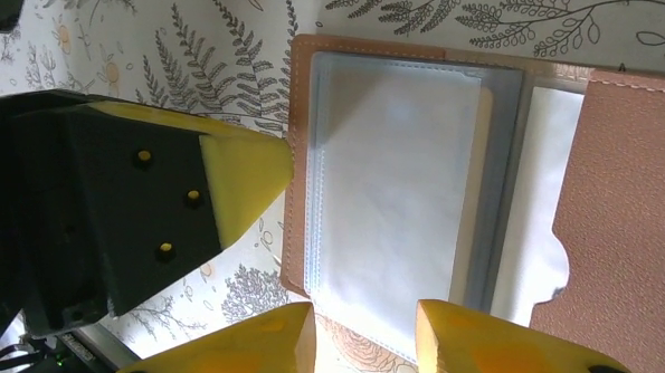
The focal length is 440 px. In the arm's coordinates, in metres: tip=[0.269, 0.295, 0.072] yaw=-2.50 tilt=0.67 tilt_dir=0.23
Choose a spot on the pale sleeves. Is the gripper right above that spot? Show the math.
Pale sleeves: pixel (391, 190)
Spot straight below the gripper: (458, 248)
Offset right in the image ≈ -0.024 m
Offset up in the image ≈ 0.014 m
Image right, in the arm's axes = (cos(yaw), sin(yaw)) = (cos(-2.50), sin(-2.50)) = (-0.801, -0.598)
Image up, in the arm's axes = (-sin(yaw), cos(yaw)) = (0.598, -0.801)
Move = offset right × image right + offset up × image up = -0.024 × (-0.801, -0.598) + 0.014 × (0.598, -0.801) = (0.028, 0.003) m
Goal = tip + move = (0.269, 0.295) + (0.028, 0.003) = (0.297, 0.298) m
Distance to move = √(0.028² + 0.003²) = 0.028 m
Lined up (within 0.02 m)? 0.028 ≥ 0.02, so no
